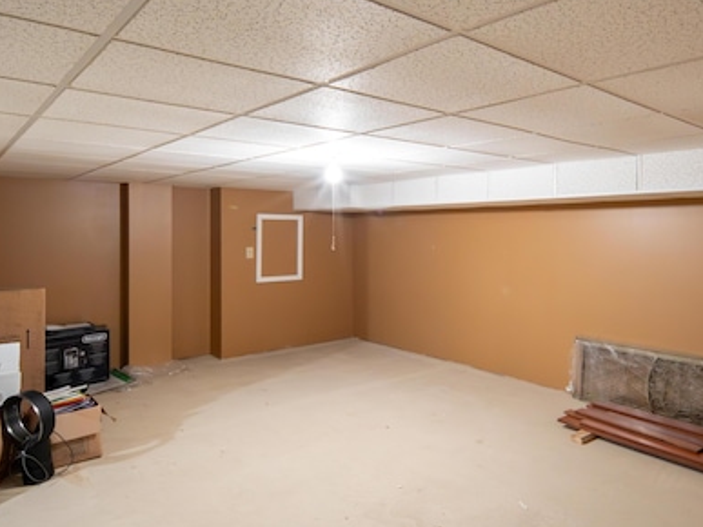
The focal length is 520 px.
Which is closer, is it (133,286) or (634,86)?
(634,86)

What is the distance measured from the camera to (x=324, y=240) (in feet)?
24.2

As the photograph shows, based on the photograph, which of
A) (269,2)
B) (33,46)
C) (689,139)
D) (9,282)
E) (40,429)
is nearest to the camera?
(269,2)

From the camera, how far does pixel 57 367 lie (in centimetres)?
543

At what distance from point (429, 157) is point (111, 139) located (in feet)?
6.87

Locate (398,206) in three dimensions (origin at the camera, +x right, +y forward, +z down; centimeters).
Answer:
(55, 580, -65)

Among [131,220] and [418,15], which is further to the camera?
[131,220]

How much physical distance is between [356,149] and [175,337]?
13.4 ft

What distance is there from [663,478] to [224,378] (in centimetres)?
423

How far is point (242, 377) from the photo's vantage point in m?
5.91

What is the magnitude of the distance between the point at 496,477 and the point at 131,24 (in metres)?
3.17

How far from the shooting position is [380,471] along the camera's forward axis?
3.55 meters

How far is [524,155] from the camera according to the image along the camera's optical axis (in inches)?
146

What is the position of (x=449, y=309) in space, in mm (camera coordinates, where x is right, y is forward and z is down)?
(1196, 6235, 544)

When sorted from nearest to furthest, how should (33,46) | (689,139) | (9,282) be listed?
(33,46), (689,139), (9,282)

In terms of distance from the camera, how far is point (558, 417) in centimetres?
437

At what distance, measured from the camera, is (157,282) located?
6303 millimetres

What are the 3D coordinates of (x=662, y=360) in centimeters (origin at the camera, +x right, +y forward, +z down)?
(255, 408, 80)

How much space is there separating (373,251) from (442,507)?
454 centimetres

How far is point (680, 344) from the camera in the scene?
4.06 meters

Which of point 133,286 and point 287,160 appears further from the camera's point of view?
point 133,286

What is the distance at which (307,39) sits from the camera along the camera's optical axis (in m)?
1.58

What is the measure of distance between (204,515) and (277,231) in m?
4.22
